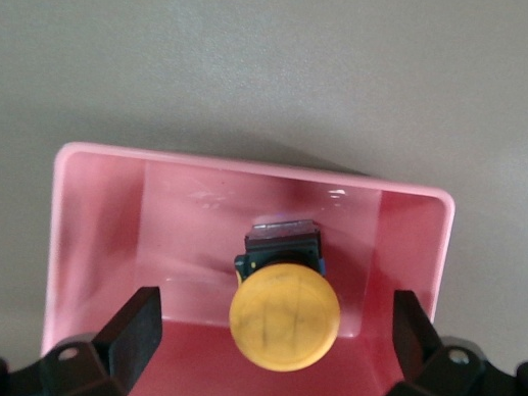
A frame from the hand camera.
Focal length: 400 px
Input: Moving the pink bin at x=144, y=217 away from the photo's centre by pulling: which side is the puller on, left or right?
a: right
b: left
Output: b
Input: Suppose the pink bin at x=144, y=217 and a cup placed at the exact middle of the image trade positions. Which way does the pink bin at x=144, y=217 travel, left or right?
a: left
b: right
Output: b
